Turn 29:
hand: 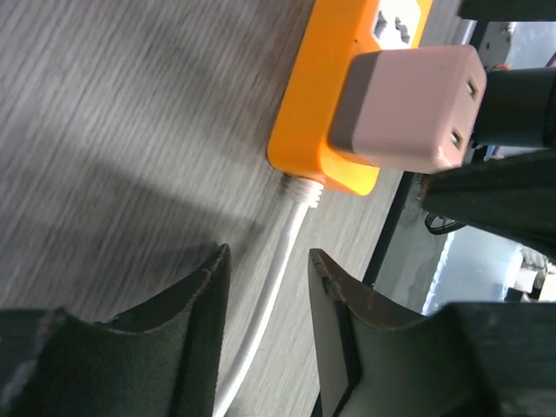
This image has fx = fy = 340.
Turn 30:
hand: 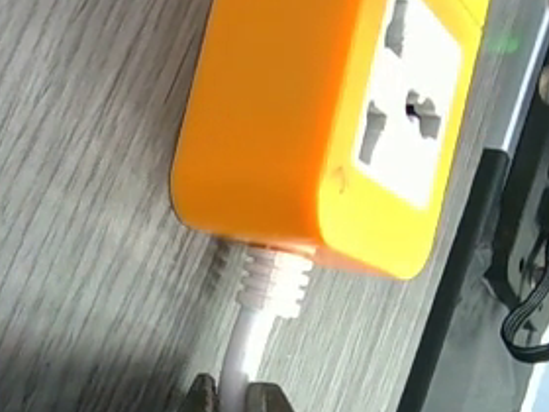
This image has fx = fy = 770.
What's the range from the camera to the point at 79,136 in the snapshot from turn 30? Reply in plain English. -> 12 cm from the camera.
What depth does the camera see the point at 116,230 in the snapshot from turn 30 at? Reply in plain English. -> Roughly 13 cm.
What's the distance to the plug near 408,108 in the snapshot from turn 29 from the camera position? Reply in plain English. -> 12 cm or so.
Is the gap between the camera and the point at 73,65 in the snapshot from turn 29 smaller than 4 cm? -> No.
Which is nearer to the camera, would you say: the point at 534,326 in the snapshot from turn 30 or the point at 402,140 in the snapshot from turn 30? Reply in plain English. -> Pretty sure it's the point at 402,140 in the snapshot from turn 30.
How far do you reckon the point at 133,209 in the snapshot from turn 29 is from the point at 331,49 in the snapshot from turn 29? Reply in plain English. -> Approximately 10 cm.
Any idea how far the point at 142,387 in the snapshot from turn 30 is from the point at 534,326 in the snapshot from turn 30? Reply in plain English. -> About 24 cm apart.
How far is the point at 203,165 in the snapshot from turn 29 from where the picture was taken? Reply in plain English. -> Depth: 14 cm.
